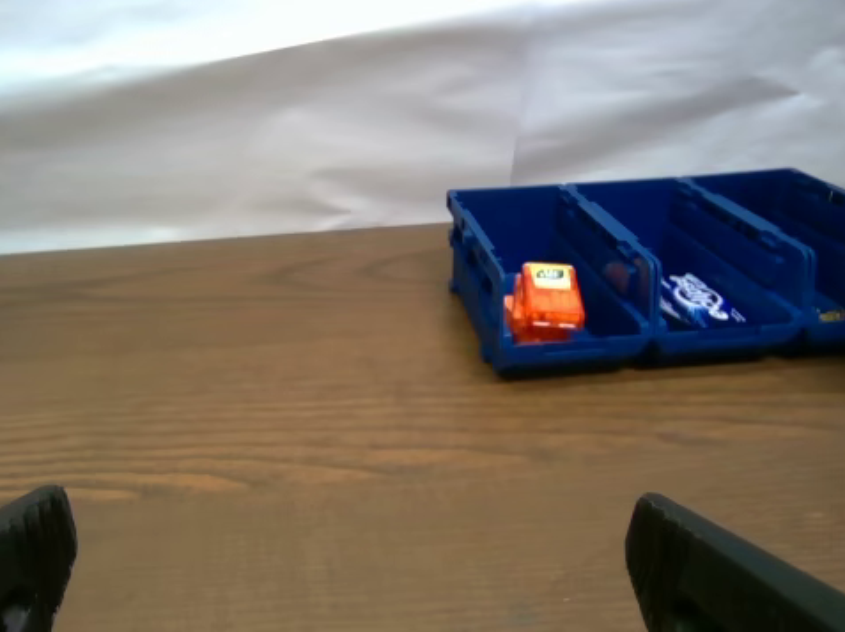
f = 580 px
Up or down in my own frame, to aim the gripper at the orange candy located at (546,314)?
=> down
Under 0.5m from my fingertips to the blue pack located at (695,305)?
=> yep
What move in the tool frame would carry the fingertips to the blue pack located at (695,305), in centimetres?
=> 24cm right / 10cm down / 31cm forward
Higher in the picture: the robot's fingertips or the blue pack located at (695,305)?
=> the blue pack located at (695,305)
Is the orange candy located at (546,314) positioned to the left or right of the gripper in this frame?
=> right
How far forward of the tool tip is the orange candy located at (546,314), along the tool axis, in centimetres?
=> ~29cm
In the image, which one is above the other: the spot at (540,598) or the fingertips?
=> the fingertips
